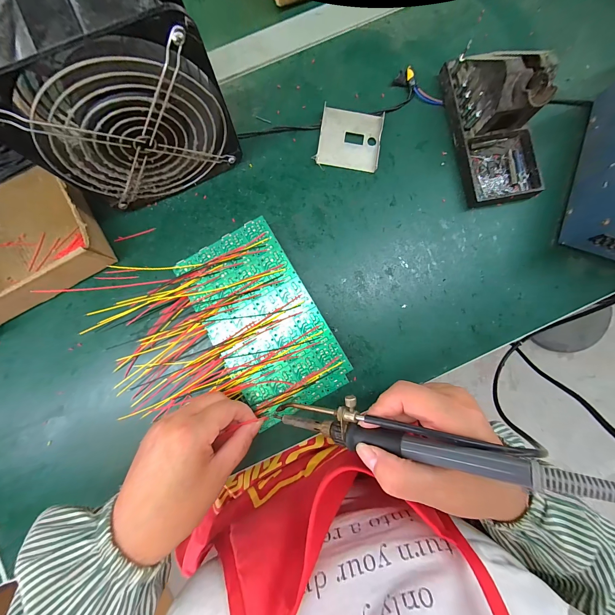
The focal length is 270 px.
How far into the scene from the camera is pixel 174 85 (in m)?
0.193

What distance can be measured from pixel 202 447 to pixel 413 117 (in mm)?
399

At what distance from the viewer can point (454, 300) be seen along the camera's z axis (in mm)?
300

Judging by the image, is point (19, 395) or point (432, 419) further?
point (19, 395)

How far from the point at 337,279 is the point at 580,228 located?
10.06 inches

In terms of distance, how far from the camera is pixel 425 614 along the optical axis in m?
0.156

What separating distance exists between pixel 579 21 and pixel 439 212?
326 millimetres

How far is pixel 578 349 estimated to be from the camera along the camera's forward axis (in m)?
1.118

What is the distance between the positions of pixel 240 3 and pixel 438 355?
48.6cm

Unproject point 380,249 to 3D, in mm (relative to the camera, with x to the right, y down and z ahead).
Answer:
(81, -64, 302)

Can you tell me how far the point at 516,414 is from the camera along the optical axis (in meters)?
1.085

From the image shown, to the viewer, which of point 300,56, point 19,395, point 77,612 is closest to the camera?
point 77,612

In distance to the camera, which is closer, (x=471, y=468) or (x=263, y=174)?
(x=471, y=468)

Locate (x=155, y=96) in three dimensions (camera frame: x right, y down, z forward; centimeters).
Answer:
(-10.9, -15.0, 19.4)

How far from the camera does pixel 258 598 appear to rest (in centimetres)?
17.1

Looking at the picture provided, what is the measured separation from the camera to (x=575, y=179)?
0.310 m

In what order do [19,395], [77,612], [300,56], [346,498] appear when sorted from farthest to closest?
1. [300,56]
2. [19,395]
3. [346,498]
4. [77,612]

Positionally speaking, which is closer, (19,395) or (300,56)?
(19,395)

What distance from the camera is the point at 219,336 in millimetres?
265

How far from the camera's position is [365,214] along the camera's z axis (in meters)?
0.305

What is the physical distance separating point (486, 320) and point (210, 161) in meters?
0.341

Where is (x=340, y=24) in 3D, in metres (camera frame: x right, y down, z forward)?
(0.040, -0.338, 0.325)

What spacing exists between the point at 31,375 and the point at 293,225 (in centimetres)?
32.3
